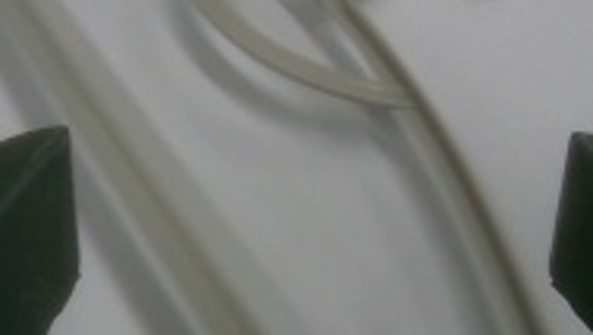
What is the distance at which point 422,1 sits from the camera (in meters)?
0.254

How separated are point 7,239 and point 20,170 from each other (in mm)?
10

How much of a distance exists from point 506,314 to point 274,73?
0.103 meters

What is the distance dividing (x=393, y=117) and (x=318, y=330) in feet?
0.249

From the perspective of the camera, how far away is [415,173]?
21.3cm

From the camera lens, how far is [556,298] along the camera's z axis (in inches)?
7.66

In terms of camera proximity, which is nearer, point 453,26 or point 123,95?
point 123,95

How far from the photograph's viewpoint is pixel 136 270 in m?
0.186

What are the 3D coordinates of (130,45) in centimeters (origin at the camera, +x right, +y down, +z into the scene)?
(-5.7, -4.2, 22.8)

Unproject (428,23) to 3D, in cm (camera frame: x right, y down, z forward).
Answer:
(4.7, -5.3, 24.8)

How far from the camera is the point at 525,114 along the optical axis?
9.06 inches

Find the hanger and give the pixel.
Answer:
(296, 61)

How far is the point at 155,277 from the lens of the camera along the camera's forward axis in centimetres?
18.6

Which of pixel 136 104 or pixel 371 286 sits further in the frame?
pixel 136 104

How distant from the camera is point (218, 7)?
217mm

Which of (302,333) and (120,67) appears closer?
(302,333)

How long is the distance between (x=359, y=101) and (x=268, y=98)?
0.099ft

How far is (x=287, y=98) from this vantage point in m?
0.223
